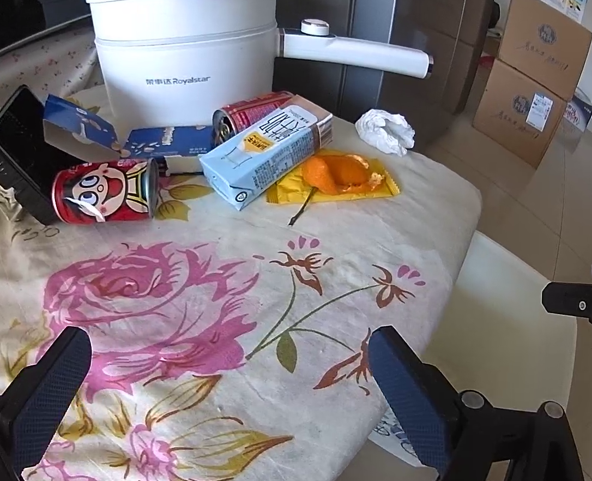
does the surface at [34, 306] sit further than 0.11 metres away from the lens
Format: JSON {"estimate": true}
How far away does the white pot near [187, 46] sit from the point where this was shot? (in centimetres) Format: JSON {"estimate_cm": 27.2}
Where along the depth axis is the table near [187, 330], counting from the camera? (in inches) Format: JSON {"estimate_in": 8.0}
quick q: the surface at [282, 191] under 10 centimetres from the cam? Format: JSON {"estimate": false}
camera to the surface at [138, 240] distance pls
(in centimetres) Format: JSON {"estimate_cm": 24.9}
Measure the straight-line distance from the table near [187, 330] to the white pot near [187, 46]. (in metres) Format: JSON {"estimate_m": 0.258}
